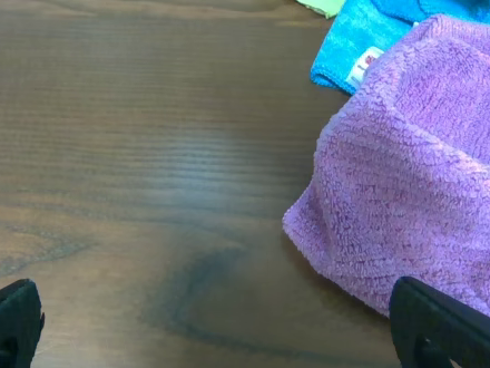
**lateral/vertical alignment correction for the blue cloth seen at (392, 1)**
Right: 134 mm, up: 77 mm

**Project the fingertip-to-blue cloth vector onto the approach axis: how long is it?**
224 mm

